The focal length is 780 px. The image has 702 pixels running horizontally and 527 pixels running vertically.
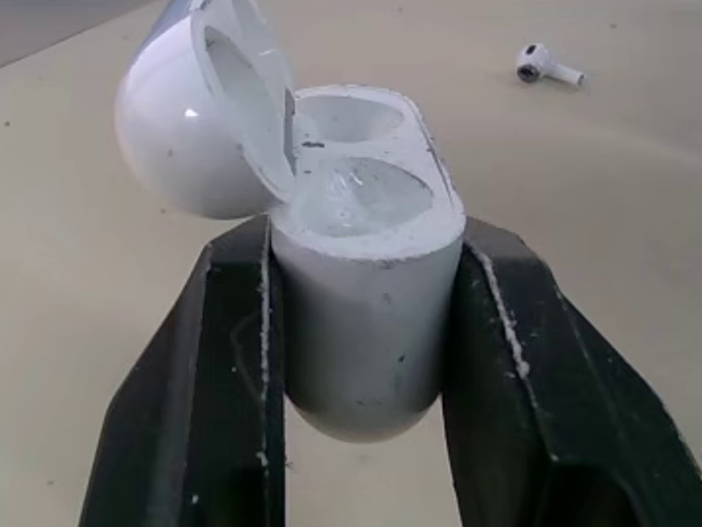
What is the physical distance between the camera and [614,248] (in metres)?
0.233

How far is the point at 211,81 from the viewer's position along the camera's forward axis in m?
0.068

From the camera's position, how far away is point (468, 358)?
0.078 meters

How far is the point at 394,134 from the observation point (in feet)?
0.312

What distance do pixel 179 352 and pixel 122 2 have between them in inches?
14.89

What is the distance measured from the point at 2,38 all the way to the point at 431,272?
0.346m

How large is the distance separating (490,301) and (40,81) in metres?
0.292

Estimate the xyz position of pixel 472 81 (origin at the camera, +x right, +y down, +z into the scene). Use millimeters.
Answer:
(52, -77, 326)

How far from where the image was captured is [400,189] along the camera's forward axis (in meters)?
0.083

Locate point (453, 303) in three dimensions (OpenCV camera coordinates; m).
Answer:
(0.011, 0.004, 0.083)

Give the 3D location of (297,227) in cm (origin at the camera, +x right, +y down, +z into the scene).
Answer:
(-0.5, -0.4, 7.5)

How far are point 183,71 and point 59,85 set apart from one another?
273mm

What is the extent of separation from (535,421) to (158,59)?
0.045 meters

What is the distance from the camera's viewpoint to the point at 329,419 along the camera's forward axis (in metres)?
0.087

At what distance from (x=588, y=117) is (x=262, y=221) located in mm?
245

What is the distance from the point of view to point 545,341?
7.0 cm

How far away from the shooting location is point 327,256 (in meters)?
0.072

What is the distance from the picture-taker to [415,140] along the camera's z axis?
0.306 feet
